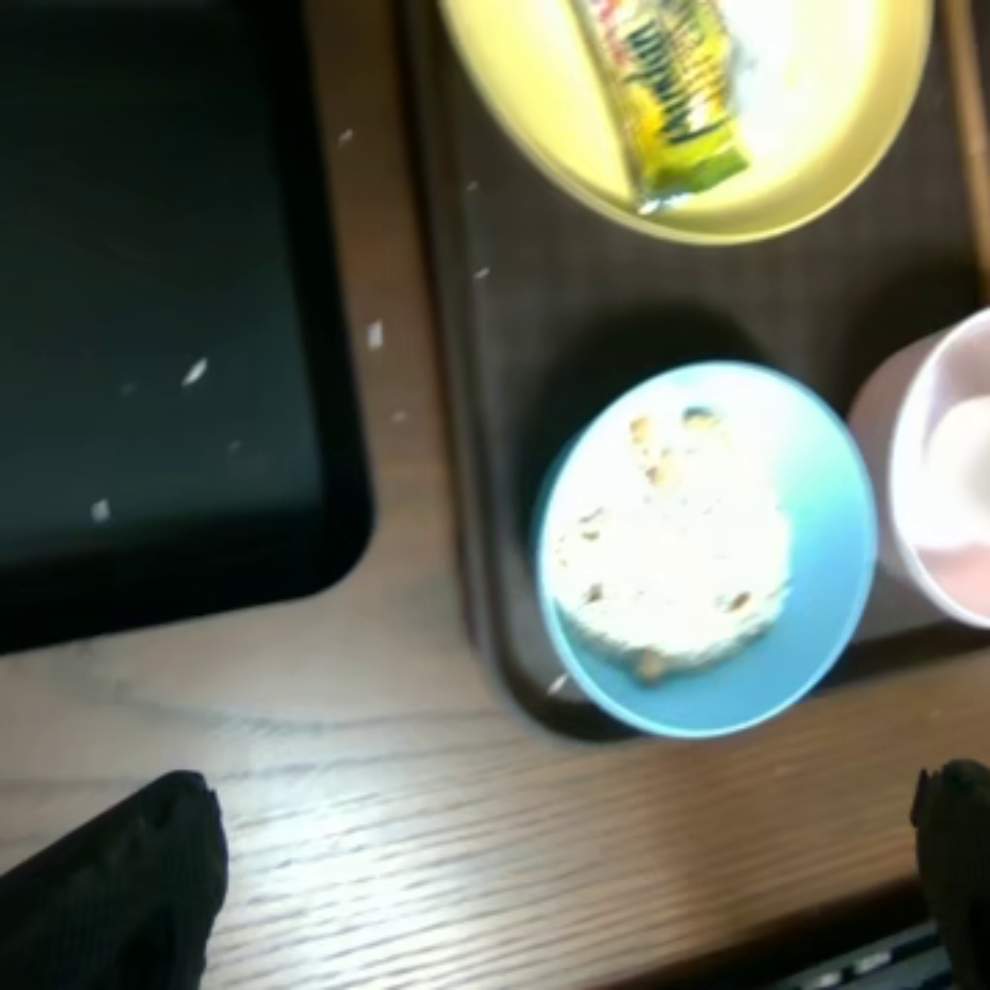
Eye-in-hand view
1. If one arm comes in from the left edge of the photo and another from the right, which arm is nearer to the green-yellow-orange snack wrapper at (661, 42), left or right?
[a] right [b] left
a
2. Nudging the bowl at (716, 699) so it sits further from the image's vertical centre line means moving it which way, left or right?
[a] left [b] right
b
